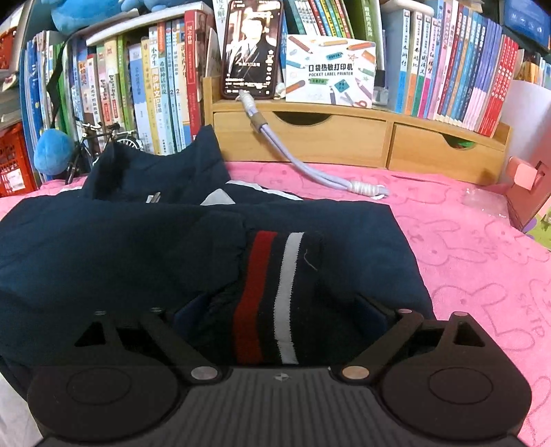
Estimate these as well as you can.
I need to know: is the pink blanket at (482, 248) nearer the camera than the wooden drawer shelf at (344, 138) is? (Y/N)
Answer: Y
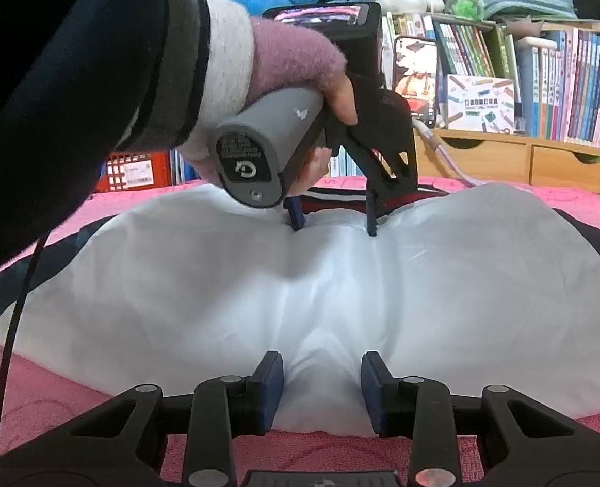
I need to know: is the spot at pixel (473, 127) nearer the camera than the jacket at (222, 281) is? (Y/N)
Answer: N
